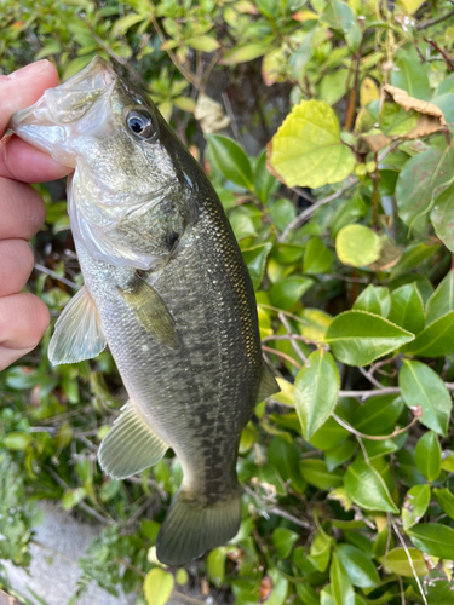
The glossy green leaf at <363, 336> lies at roughly 0.34 metres from the camera.
For the glossy green leaf at <363, 336>, the width is 0.04 metres.
Taking its longest dimension, the glossy green leaf at <363, 336> measures about 0.06 metres.
